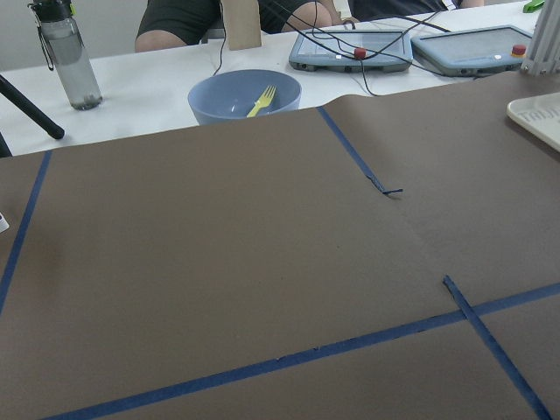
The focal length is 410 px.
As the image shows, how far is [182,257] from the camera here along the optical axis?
1.333 feet

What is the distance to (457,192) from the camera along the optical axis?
1.516 ft

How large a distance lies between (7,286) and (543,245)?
20.49 inches

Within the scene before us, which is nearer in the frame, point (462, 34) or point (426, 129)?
point (426, 129)

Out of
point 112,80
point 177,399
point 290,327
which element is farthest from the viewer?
point 112,80

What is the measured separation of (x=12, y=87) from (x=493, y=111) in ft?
2.53

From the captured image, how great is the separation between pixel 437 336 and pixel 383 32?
3.139 feet

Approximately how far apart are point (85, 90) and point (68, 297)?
63.0 centimetres

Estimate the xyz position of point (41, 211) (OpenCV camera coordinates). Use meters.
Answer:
(-0.277, -0.001, 0.471)

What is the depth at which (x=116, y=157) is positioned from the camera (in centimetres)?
54.9

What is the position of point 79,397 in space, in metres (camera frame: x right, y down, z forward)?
(-0.151, 0.139, 0.305)

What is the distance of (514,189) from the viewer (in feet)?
1.51

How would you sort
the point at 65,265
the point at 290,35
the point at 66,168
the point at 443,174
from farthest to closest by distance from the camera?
1. the point at 290,35
2. the point at 66,168
3. the point at 443,174
4. the point at 65,265

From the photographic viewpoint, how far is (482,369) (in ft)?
1.01

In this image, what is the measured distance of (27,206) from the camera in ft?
1.57

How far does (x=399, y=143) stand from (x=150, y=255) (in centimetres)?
34.7

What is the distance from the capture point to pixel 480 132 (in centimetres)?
55.3

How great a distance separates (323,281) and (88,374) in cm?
20.9

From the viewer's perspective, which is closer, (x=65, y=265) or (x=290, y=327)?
(x=290, y=327)

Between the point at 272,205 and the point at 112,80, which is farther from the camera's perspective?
the point at 112,80

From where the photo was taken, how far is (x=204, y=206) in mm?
465

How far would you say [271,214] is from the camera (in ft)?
1.47

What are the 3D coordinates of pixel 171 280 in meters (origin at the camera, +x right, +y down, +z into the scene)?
(-0.104, 0.065, 0.386)
